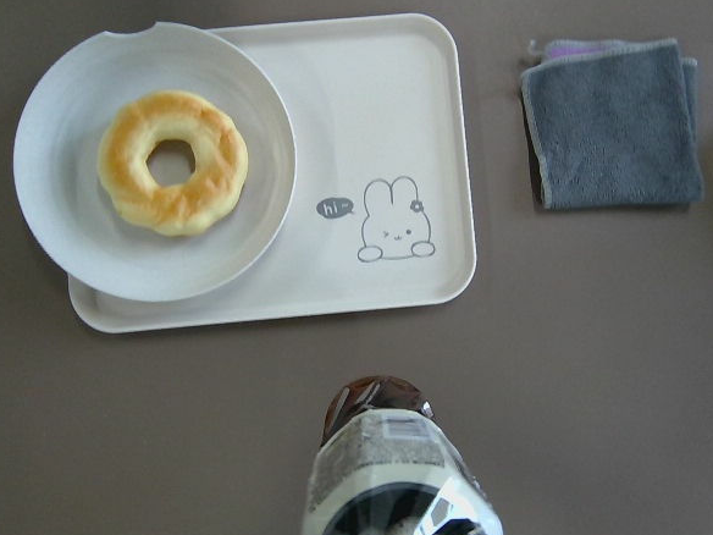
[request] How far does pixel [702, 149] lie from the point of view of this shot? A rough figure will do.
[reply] 44 cm.
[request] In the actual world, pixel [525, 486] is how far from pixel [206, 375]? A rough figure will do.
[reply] 26 cm.
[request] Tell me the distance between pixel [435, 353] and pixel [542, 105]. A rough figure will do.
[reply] 21 cm.
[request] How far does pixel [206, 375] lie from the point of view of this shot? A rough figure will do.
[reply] 43 cm.
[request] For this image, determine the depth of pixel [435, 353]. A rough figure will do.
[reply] 44 cm.
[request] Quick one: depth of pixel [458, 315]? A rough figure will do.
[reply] 44 cm.
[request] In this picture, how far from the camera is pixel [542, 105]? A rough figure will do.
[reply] 43 cm.
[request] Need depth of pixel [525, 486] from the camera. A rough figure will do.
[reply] 43 cm.
